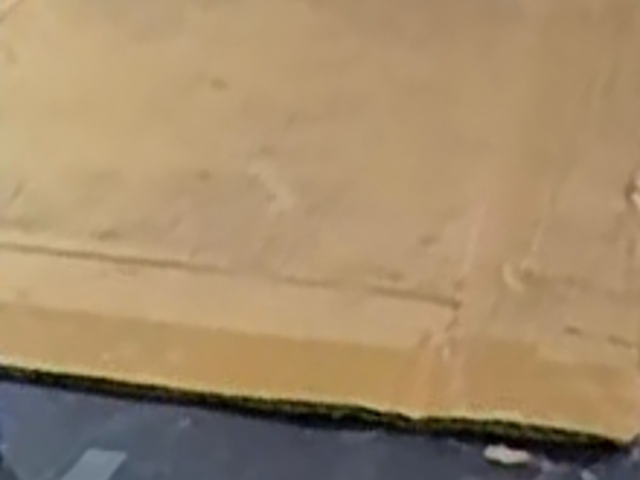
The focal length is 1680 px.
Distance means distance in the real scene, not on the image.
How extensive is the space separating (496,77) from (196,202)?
0.727ft

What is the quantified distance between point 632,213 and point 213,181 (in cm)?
20.1

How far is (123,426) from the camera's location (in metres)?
0.64

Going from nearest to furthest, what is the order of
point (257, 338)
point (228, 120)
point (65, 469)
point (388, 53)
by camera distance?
1. point (65, 469)
2. point (257, 338)
3. point (228, 120)
4. point (388, 53)

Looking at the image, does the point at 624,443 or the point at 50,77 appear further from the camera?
the point at 50,77

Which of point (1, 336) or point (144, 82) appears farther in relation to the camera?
point (144, 82)

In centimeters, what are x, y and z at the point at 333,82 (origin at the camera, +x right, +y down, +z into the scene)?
(0.7, -8.8, 94.2)

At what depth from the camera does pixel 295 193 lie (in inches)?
32.25

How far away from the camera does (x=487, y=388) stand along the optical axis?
0.66 meters

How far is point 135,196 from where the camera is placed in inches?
31.66

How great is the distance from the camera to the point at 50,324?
28.44 inches

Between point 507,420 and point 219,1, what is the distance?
504mm

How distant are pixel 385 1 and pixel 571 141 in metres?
0.27

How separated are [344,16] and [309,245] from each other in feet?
1.05

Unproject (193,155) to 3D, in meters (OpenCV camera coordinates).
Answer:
(-0.064, -0.043, 0.848)

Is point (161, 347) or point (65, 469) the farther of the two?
point (161, 347)

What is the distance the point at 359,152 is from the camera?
85.2 cm

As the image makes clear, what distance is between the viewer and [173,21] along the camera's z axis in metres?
1.05

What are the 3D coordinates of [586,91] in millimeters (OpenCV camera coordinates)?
(140, -78, 896)

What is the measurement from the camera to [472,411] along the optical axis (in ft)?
2.12

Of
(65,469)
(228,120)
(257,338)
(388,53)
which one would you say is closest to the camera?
(65,469)

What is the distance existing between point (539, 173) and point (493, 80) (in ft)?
0.37

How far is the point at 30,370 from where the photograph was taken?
2.239 ft
